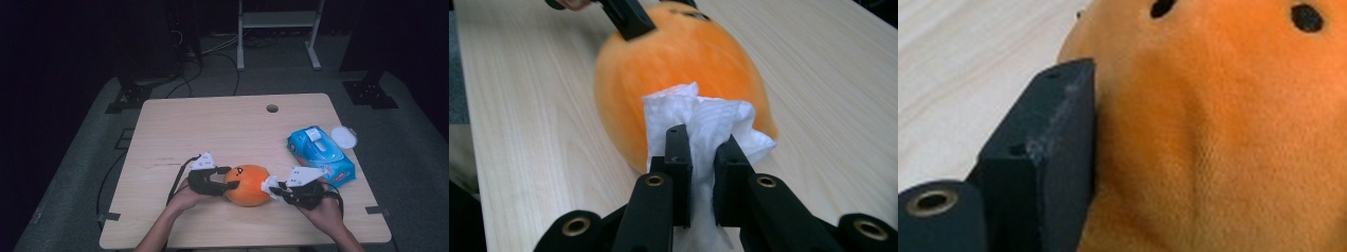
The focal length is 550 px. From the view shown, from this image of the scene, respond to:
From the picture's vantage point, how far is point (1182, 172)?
0.086 m

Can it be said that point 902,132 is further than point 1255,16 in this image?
Yes

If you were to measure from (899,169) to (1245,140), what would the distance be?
0.128 metres

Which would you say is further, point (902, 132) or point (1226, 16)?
point (902, 132)

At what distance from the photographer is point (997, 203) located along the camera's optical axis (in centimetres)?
7.3

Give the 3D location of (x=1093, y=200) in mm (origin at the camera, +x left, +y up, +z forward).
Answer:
(5, -13, 98)

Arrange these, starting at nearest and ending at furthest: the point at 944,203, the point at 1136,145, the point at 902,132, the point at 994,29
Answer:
the point at 944,203 → the point at 1136,145 → the point at 902,132 → the point at 994,29

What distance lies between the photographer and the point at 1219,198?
0.083 metres

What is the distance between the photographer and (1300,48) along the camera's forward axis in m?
0.084

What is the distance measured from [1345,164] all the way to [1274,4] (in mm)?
29

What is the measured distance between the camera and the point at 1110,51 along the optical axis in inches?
4.00

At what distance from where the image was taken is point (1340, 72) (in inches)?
3.31

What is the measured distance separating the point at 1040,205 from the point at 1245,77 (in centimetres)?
3.6

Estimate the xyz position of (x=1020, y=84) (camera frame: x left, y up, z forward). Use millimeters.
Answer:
(36, 15, 202)

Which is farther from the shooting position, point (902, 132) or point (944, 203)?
point (902, 132)

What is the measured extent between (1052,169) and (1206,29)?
0.033m

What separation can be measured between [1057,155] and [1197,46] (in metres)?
0.028

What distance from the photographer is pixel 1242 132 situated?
8.3 centimetres

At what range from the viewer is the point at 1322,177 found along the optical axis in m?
0.082

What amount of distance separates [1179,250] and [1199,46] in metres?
0.032

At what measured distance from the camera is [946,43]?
211 mm

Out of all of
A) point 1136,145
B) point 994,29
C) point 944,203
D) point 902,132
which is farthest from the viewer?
point 994,29

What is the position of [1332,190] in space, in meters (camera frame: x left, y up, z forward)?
(-0.032, -0.010, 0.083)
